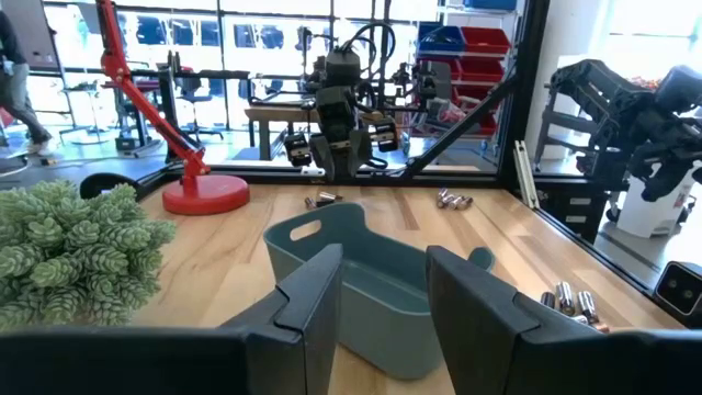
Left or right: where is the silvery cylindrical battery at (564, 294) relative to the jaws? Right, that's it.
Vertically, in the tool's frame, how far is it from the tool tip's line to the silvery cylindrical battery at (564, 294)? Around 17.4 cm down, I think.
